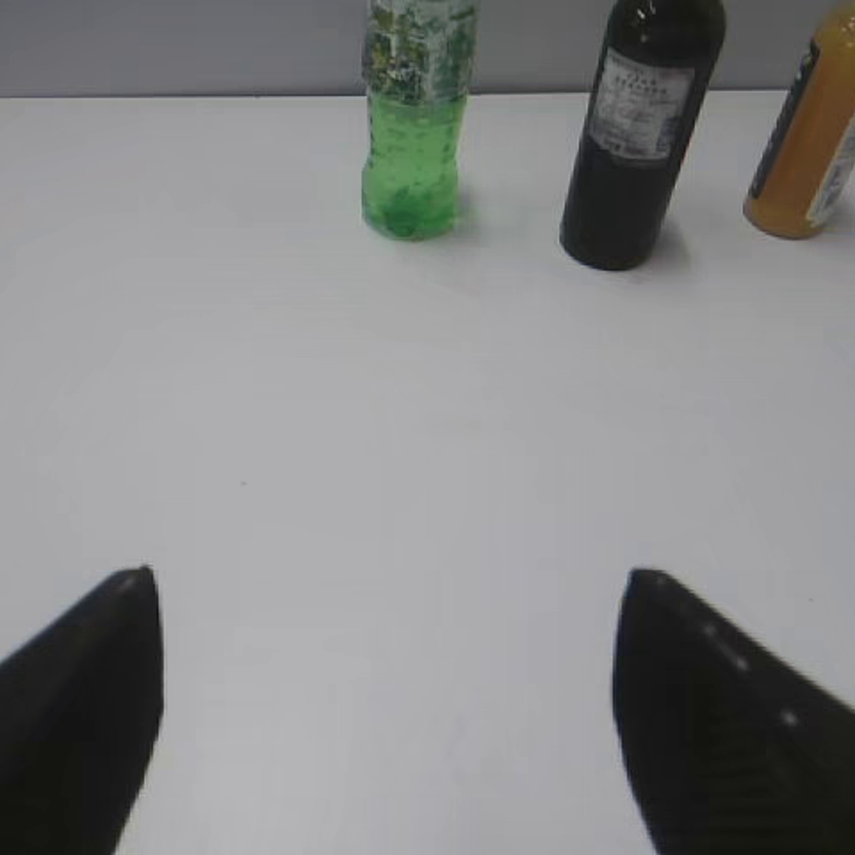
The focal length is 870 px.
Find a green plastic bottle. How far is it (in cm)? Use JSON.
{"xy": [417, 127], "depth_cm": 48.0}
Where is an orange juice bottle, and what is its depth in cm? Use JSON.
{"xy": [823, 127], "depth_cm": 49.2}
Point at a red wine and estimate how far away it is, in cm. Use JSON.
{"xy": [643, 134], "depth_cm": 44.6}
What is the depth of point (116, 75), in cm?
63.5
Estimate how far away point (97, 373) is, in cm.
43.6
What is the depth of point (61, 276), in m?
0.489
